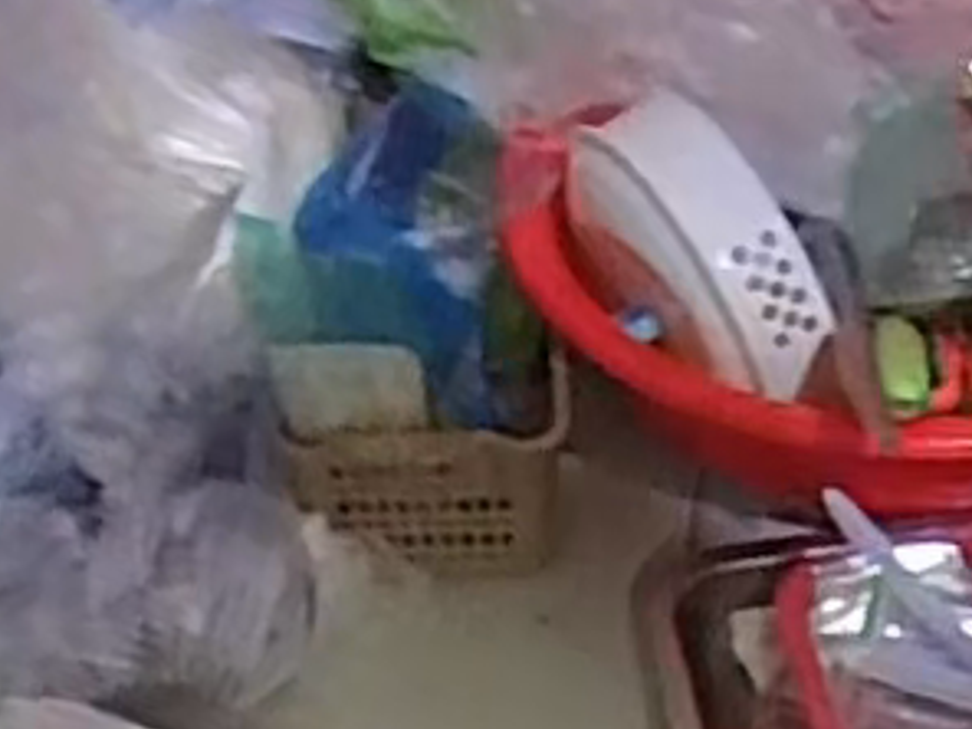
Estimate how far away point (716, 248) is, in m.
0.71
